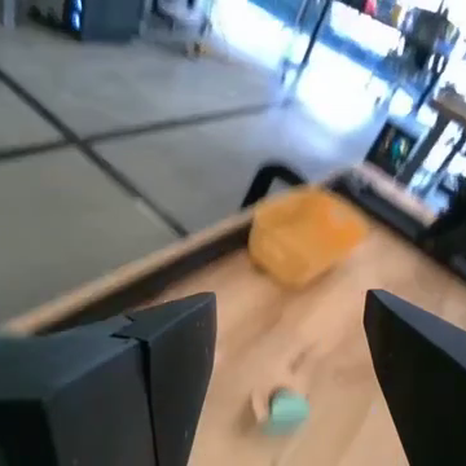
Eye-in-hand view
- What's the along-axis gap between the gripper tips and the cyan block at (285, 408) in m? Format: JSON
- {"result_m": 0.179}
